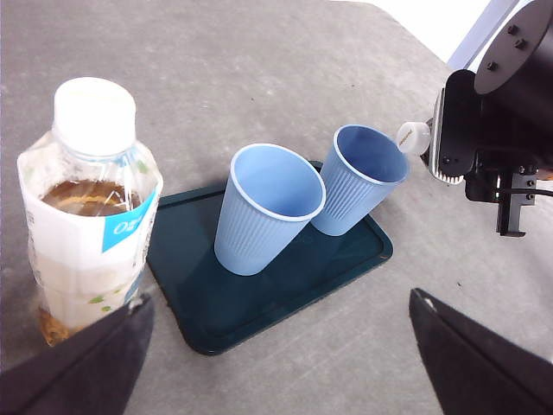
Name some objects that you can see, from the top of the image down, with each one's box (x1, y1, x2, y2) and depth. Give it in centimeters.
- clear plastic bottle: [17, 78, 162, 345]; 17.3 cm
- light blue cup: [312, 125, 409, 236]; 43.9 cm
- light blue cup: [214, 144, 326, 276]; 37.1 cm
- dark green tray: [147, 184, 392, 354]; 34.5 cm

